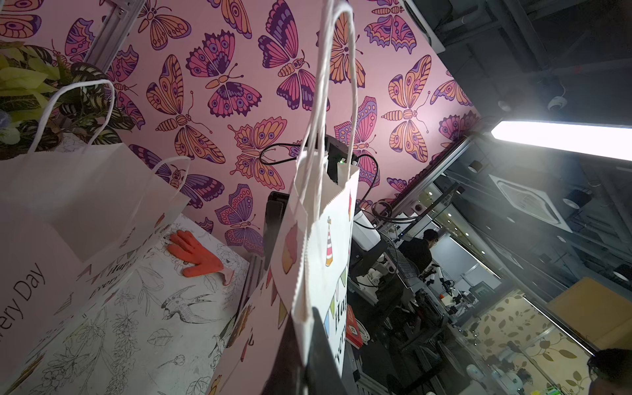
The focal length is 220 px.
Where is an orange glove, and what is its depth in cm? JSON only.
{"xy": [196, 254], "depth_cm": 65.7}
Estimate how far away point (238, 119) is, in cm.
70.6
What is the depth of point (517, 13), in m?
1.463
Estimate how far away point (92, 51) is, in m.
0.600
